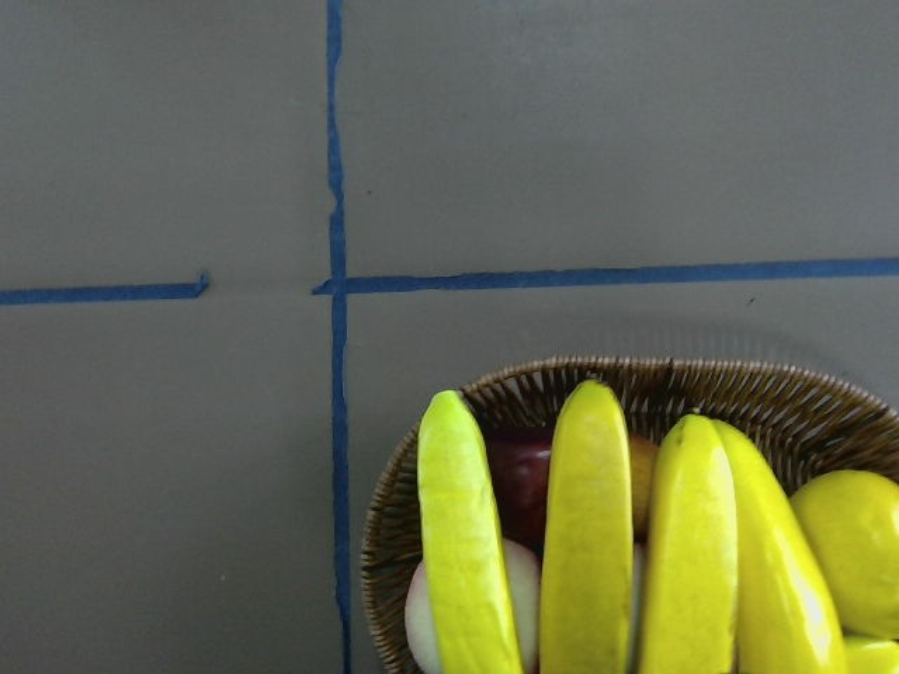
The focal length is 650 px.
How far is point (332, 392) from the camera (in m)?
0.40
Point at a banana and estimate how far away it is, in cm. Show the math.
Location: (460, 518)
Opposite edges: (423, 541), (499, 529)
Size in the image = sqrt((499 - 423)**2 + (541 - 529)**2) = 77 px
Real size ~ 3.5 cm
Distance from the camera = focal length * real size / size in the image = 650 * 3.5 / 77 = 29.5 cm
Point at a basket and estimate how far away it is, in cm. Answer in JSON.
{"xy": [812, 421], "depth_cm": 34.5}
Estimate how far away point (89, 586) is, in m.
0.42
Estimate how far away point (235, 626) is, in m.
0.41
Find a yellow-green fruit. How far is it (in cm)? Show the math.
Location: (847, 509)
Opposite edges: (844, 471), (844, 626)
Size in the image = 626 - 471 = 155 px
Real size ~ 7.3 cm
Distance from the camera = focal length * real size / size in the image = 650 * 7.3 / 155 = 30.6 cm
